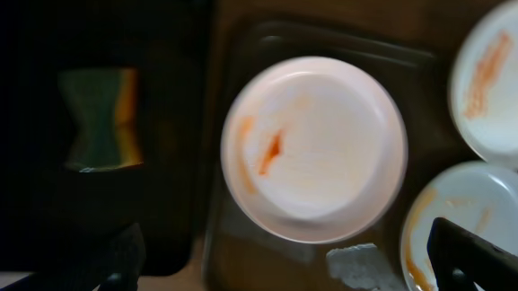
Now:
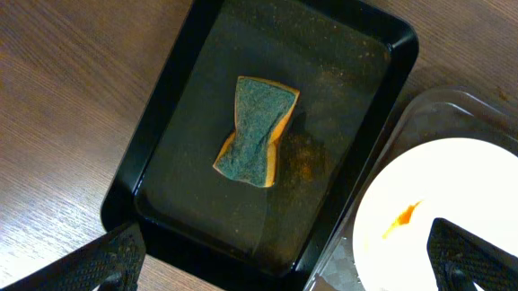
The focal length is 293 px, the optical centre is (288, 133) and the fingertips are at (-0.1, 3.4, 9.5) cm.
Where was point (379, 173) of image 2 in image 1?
[226, 118]
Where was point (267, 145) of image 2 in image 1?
[113, 128]
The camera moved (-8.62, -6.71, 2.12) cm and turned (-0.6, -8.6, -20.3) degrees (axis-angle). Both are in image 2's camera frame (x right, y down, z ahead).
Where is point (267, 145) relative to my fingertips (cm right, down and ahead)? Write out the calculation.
In image 1: (113, 128)
Lens distortion: small
With the camera's turn undone = (113, 128) rotated by (0.6, 8.6, 20.3) degrees = (179, 77)
Shift in x = 179 − 267 = -88 px
Pixels from centre = 179 − 288 = -109 px
Depth = (focal length × move right − pixels from centre × move ahead) ÷ shift = (293 × (-8.62) − (-109) × 2.12) ÷ (-88) = (-2525.66 − (-231.08)) ÷ (-88) = -2294.58 ÷ (-88) = 26.1 cm
Right of the camera = (x − centre x) × depth ÷ focal length = (267 − 288) × 26.1 ÷ 293 = -1.9 cm
Down from the camera = (y − centre y) × depth ÷ focal length = (145 − 133) × 26.1 ÷ 293 = 1.1 cm
From the fingertips = (right, down, depth) − fingertips = (-1.9, 1.1, 26.1) − (-0.1, 3.4, 9.5) = (-1.8, -2.3, 16.6) cm
Between the fingers? no
